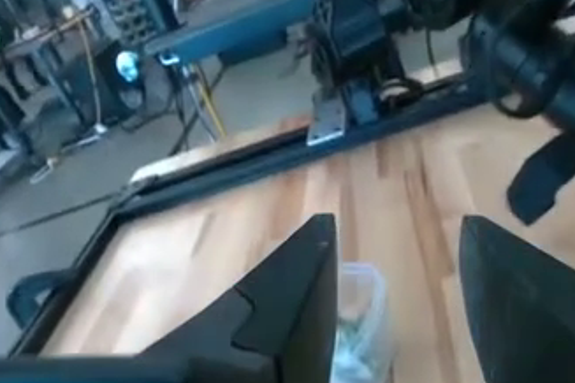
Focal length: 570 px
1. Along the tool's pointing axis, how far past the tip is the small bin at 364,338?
18.8 centimeters
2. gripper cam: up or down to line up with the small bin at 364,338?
Down
